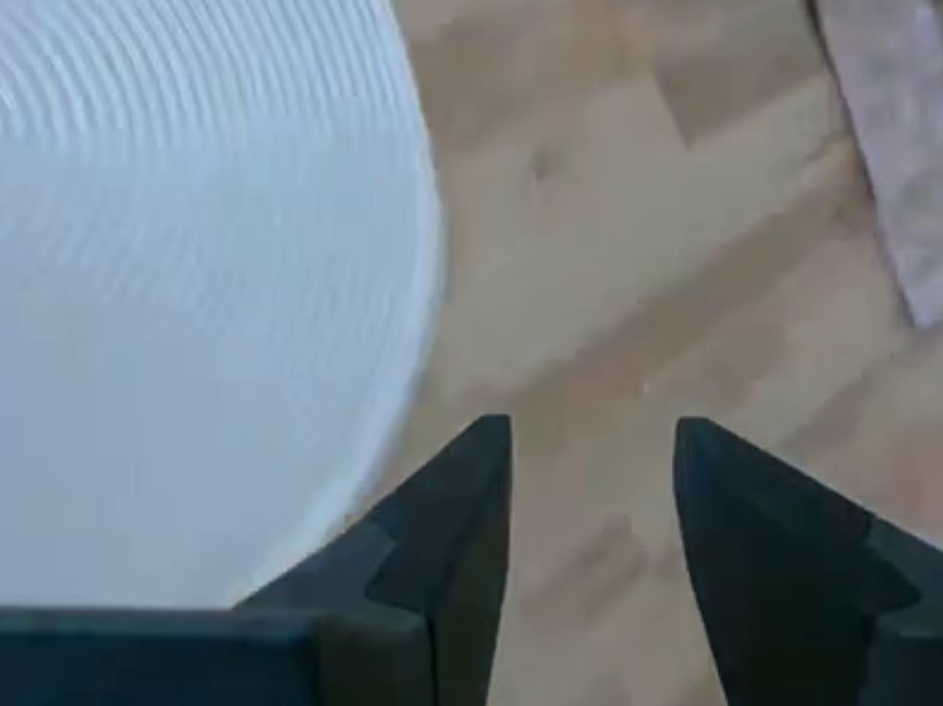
Need to know: does aligning with the white plate at (x=99, y=230) require a leftward move of the jaws? Write 1 for yes and 0 for no.
Answer: 1
How far does the arm still need to advance before the fingertips are even with the white plate at (x=99, y=230)?
Answer: Looks like 14.7 centimetres.
